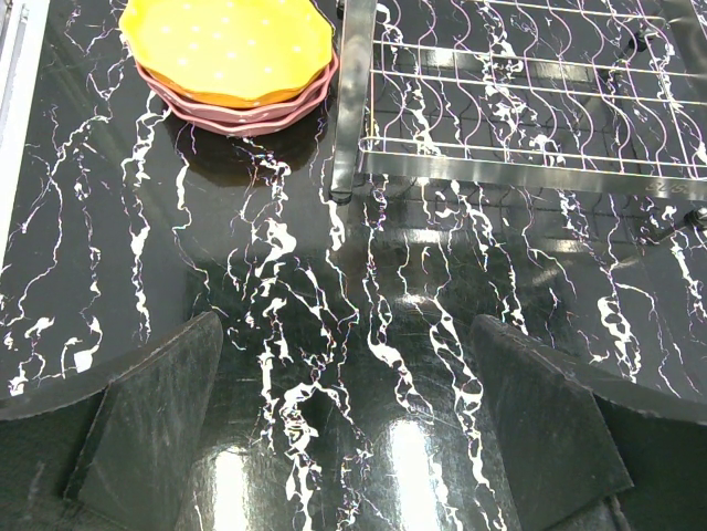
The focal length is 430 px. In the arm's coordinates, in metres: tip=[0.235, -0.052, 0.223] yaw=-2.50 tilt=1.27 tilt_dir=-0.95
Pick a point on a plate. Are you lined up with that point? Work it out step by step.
Plate: pixel (232, 52)
Going straight down, the gripper lands at: (327, 398)
Gap right in the image: about -0.105 m
Gap up in the image: about 0.313 m
Image right, in the arm's axes = (cos(yaw), sin(yaw)) = (cos(-2.50), sin(-2.50)) = (-0.801, -0.598)
Image up, in the arm's axes = (-sin(yaw), cos(yaw)) = (0.598, -0.801)
Move = gap right * image right + gap up * image up = -0.105 * (-0.801, -0.598) + 0.313 * (0.598, -0.801) = (0.271, -0.188) m
Goal = tip + move = (0.235, -0.052) + (0.271, -0.188) = (0.506, -0.240) m
Length of the move = sqrt(0.271^2 + (-0.188)^2) = 0.330 m
Lined up (within 0.02 m)? 0.330 >= 0.02, so no
